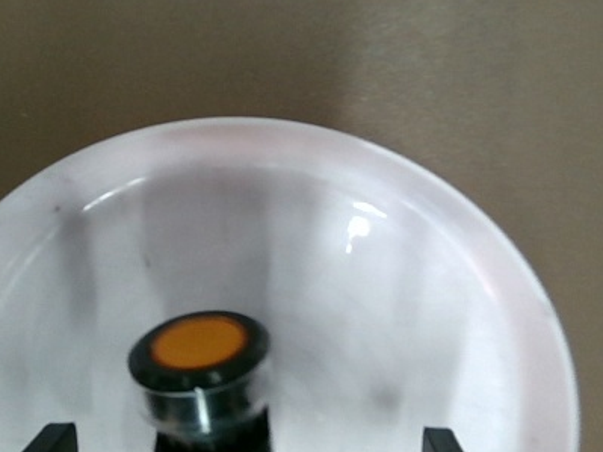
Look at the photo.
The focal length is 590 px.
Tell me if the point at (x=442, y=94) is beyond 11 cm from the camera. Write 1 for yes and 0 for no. 1
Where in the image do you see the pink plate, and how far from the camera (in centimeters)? (x=411, y=287), 16.5 cm
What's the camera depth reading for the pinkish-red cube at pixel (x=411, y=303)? I can't tell, because I don't see any pinkish-red cube.
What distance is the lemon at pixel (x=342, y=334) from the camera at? This image doesn't seem to have a lemon in it.
